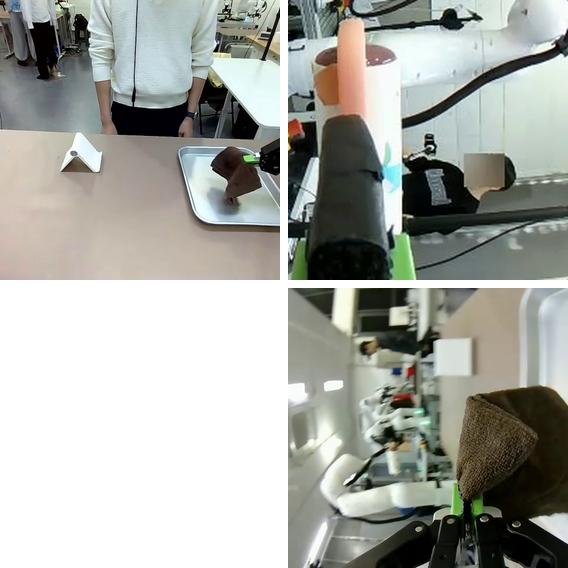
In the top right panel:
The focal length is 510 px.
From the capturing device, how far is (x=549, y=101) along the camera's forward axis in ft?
14.544

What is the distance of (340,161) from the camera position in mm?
147

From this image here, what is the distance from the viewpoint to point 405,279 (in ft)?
0.430

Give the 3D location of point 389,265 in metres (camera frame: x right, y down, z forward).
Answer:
(-0.008, 0.029, 0.114)

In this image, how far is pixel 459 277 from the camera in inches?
149.04

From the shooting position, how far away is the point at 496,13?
3.738 metres

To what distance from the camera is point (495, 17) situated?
375.0 cm

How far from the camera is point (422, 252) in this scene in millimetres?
3997

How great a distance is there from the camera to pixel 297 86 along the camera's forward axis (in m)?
1.044

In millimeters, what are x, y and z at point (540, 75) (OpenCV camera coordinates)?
(987, -554, 4333)

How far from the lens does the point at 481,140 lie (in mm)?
4612
